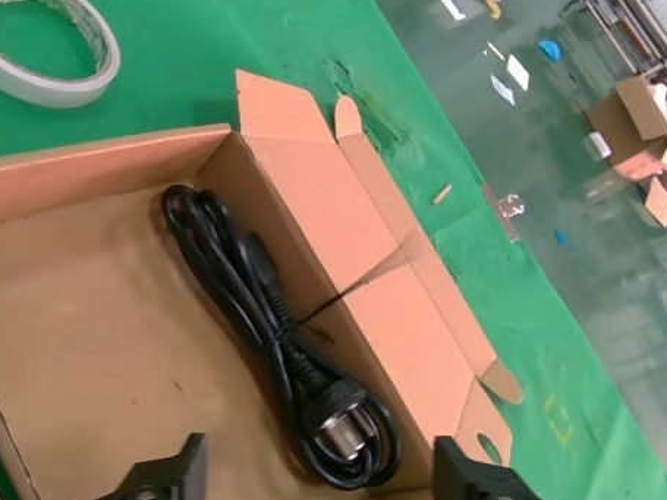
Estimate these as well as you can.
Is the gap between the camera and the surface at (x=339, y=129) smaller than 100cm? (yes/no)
yes

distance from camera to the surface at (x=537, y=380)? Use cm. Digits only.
55.9

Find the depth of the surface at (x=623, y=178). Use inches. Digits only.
162.7

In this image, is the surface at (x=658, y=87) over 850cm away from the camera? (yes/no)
no

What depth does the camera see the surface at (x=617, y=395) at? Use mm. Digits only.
666

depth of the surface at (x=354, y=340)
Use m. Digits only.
0.342

